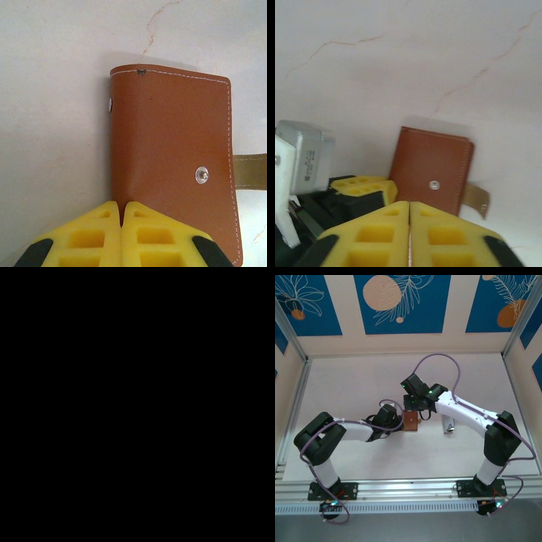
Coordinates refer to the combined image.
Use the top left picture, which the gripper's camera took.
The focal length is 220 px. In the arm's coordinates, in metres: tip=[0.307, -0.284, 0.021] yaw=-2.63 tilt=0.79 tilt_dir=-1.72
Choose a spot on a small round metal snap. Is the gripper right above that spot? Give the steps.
Small round metal snap: at (202, 175)
Where the gripper would land: (115, 212)
Error right in the picture ≈ 0.042 m
Error up in the picture ≈ 0.015 m
Picture right, in the arm's axes = (cos(yaw), sin(yaw)) = (cos(-2.63), sin(-2.63)) = (-0.872, -0.490)
Picture up, in the arm's axes = (-sin(yaw), cos(yaw)) = (0.490, -0.872)
Move = error right × picture right + error up × picture up = 0.042 × (-0.872, -0.490) + 0.015 × (0.490, -0.872) = (-0.029, -0.034) m
New position = tip + move = (0.307, -0.284) + (-0.029, -0.034) = (0.278, -0.318) m
Length of the move = √((-0.029)² + (-0.034)²) = 0.045 m
Lined up (within 0.02 m)? 0.045 ≥ 0.02, so no
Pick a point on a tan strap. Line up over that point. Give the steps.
Tan strap: at (266, 172)
Where the gripper would land: (115, 212)
Error right in the picture ≈ 0.073 m
Error up in the picture ≈ 0.016 m
Picture right, in the arm's axes = (cos(yaw), sin(yaw)) = (cos(-2.63), sin(-2.63)) = (-0.872, -0.490)
Picture up, in the arm's axes = (-sin(yaw), cos(yaw)) = (0.490, -0.872)
Move = error right × picture right + error up × picture up = 0.073 × (-0.872, -0.490) + 0.016 × (0.490, -0.872) = (-0.056, -0.050) m
New position = tip + move = (0.307, -0.284) + (-0.056, -0.050) = (0.251, -0.334) m
Length of the move = √((-0.056)² + (-0.050)²) = 0.075 m
Lined up already (within 0.02 m)? 0.075 ≥ 0.02, so no
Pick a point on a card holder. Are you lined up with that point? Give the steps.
Card holder: at (174, 167)
Where the gripper would land: (115, 212)
Error right in the picture ≈ 0.024 m
Error up in the picture ≈ 0.020 m
Picture right, in the arm's axes = (cos(yaw), sin(yaw)) = (cos(-2.63), sin(-2.63)) = (-0.872, -0.490)
Picture up, in the arm's axes = (-sin(yaw), cos(yaw)) = (0.490, -0.872)
Move = error right × picture right + error up × picture up = 0.024 × (-0.872, -0.490) + 0.020 × (0.490, -0.872) = (-0.011, -0.029) m
New position = tip + move = (0.307, -0.284) + (-0.011, -0.029) = (0.296, -0.313) m
Length of the move = √((-0.011)² + (-0.029)²) = 0.031 m
Lined up (within 0.02 m)? 0.031 ≥ 0.02, so no
